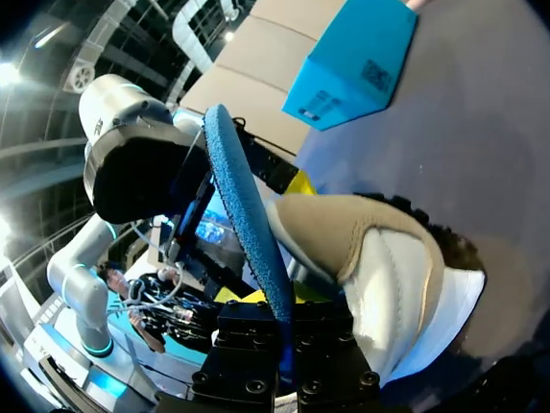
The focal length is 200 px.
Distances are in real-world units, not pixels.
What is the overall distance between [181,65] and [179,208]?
6132 millimetres

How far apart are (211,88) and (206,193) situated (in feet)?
6.729

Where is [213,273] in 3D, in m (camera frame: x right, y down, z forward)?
(-0.053, 0.056, 0.160)

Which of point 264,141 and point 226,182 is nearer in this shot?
point 226,182

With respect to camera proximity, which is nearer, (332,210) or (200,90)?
(332,210)

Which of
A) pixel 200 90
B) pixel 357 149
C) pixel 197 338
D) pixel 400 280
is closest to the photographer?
pixel 400 280

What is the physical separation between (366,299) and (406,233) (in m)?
0.031

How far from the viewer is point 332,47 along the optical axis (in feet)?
0.714

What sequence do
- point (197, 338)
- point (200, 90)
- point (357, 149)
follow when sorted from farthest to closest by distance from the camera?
1. point (200, 90)
2. point (197, 338)
3. point (357, 149)

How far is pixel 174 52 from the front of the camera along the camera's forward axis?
140.17 inches

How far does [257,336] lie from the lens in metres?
0.066

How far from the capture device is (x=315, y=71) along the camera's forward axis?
254mm

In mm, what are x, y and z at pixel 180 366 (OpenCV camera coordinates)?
(-1089, 1777, 1550)

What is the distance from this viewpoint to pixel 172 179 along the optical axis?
0.137 metres

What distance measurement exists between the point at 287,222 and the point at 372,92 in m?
0.281

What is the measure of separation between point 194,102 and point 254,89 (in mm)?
626

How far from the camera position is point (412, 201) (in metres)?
0.151

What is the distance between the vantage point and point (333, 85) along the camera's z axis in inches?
10.63

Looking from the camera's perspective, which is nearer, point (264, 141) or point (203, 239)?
point (264, 141)

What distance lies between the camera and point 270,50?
1.745 m

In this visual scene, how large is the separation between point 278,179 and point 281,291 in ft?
0.235

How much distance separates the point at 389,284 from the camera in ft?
0.198

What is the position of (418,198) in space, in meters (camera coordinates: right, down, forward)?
(0.125, -0.007, 0.144)
